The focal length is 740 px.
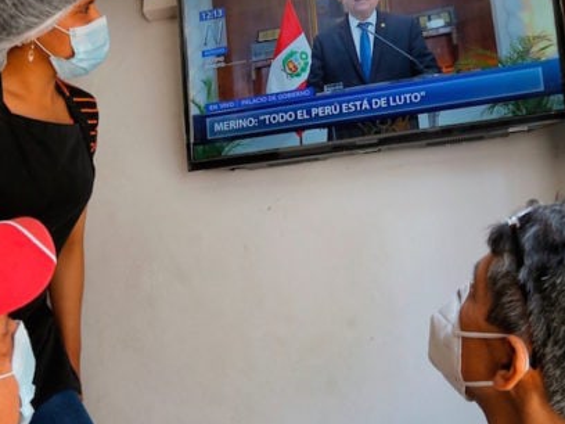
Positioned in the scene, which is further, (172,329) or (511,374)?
(172,329)

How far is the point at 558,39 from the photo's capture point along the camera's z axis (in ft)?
5.64

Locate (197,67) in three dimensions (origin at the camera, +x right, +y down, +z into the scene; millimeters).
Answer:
(-232, -393, 1993)

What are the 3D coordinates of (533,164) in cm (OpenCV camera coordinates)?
(61, -12, 186)

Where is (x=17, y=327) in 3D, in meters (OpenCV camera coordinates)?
(-0.37, 0.16, 1.02)

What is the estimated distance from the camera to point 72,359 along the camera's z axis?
72.7 inches

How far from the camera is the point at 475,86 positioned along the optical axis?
177 centimetres

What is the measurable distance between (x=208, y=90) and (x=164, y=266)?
51 cm

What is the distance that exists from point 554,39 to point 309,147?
609mm

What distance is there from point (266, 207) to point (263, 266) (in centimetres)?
16

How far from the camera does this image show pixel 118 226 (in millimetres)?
2138

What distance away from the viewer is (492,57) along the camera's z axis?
5.78ft

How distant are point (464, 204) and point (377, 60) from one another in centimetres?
42

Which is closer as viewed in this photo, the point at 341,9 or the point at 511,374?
the point at 511,374

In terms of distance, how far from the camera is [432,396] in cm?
184

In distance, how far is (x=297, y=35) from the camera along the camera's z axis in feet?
6.32

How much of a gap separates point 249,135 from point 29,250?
3.36ft

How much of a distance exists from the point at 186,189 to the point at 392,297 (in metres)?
0.64

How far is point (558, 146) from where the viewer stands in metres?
1.86

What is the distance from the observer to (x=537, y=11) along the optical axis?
5.70 feet

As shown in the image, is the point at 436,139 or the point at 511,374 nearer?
the point at 511,374
